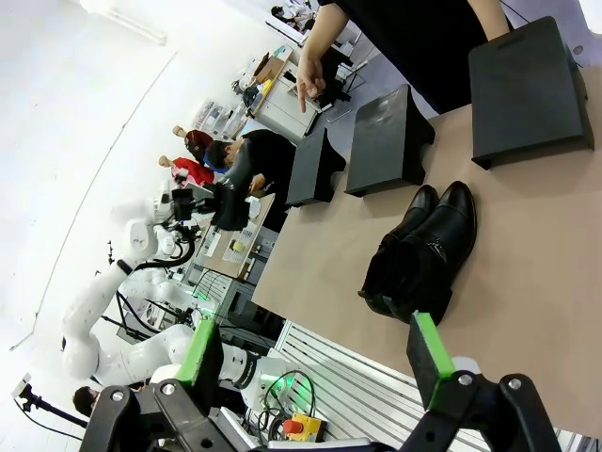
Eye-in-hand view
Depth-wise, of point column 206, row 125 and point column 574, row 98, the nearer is point column 574, row 98.
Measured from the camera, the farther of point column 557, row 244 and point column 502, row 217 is point column 502, row 217.
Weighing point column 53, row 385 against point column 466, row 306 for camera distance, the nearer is point column 466, row 306.
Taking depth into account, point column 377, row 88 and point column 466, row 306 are 342.7 cm apart.
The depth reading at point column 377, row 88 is 341.8 cm.
